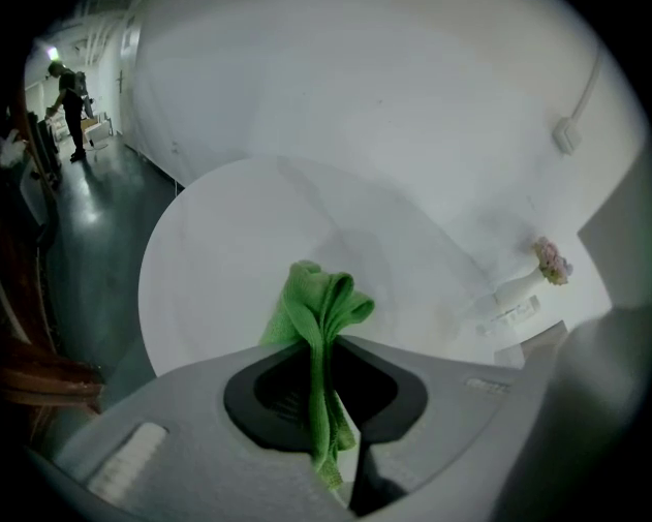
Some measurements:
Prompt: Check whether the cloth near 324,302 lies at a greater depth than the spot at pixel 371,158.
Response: No

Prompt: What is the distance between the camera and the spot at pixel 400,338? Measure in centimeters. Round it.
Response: 15 centimeters

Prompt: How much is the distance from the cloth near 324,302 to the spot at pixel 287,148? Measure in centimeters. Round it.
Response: 62 centimeters

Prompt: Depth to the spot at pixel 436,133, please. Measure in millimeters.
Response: 316 millimeters

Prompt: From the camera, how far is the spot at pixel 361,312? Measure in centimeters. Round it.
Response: 12 centimeters

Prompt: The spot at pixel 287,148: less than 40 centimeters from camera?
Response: No

